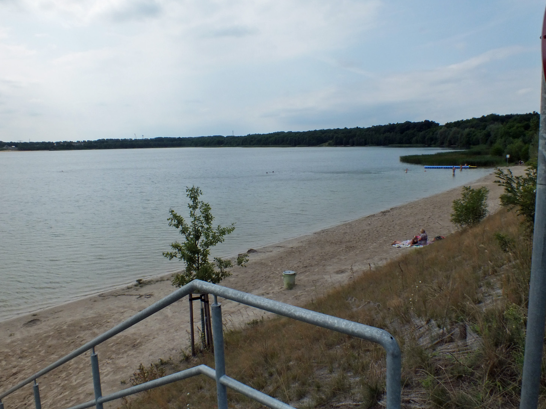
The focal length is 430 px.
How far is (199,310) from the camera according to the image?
565 inches

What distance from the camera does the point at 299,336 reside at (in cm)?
614

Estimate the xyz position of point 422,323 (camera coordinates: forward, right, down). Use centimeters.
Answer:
(485, 171, 137)

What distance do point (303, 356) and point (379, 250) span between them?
14.7 meters

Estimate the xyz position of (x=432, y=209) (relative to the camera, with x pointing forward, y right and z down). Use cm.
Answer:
(3088, 1164, 41)

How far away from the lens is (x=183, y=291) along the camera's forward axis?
7.76 feet

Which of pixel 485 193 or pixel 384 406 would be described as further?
pixel 485 193

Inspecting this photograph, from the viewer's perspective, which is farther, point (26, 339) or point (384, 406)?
point (26, 339)

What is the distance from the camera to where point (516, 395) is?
307 cm

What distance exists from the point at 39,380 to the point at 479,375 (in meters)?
10.5

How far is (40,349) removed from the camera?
12174 millimetres

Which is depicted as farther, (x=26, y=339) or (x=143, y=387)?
(x=26, y=339)

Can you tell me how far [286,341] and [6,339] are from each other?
1107cm

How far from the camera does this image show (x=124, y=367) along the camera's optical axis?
1003 cm

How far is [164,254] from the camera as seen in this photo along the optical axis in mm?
10194

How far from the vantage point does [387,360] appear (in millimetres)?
1336

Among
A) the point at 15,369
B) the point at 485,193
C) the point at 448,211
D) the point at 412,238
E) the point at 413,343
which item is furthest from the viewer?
the point at 448,211

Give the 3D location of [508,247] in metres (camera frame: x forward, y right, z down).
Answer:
(6.35, 3.55, 0.65)

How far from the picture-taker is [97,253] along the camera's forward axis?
23.3m

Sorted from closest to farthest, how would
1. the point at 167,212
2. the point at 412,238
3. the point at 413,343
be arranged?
the point at 413,343, the point at 412,238, the point at 167,212

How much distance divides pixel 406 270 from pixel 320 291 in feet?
14.3

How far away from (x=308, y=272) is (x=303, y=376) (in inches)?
479

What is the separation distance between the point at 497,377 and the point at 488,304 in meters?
1.47
